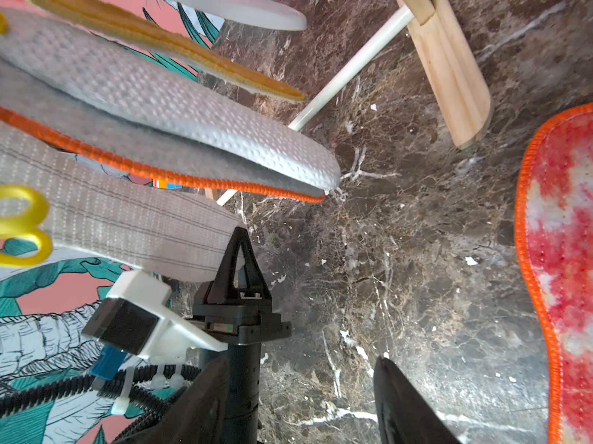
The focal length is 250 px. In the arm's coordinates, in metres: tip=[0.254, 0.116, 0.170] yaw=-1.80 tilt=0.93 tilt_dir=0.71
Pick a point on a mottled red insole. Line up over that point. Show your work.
Mottled red insole: at (592, 268)
Spot straight below the gripper: (444, 299)
Gap right in the picture ≈ 0.079 m
Gap up in the picture ≈ 0.032 m
Picture right, in the arm's axes = (cos(yaw), sin(yaw)) = (cos(-1.80), sin(-1.80)) = (-0.227, -0.974)
Picture up, in the arm's axes = (-sin(yaw), cos(yaw)) = (0.974, -0.227)
Move = gap right × picture right + gap up × picture up = 0.079 × (-0.227, -0.974) + 0.032 × (0.974, -0.227) = (0.013, -0.084) m
Goal = tip + move = (0.254, 0.116) + (0.013, -0.084) = (0.267, 0.032) m
Distance to move = √(0.013² + (-0.084)²) = 0.085 m
Lined up to begin with (within 0.02 m)? 0.085 ≥ 0.02, so no
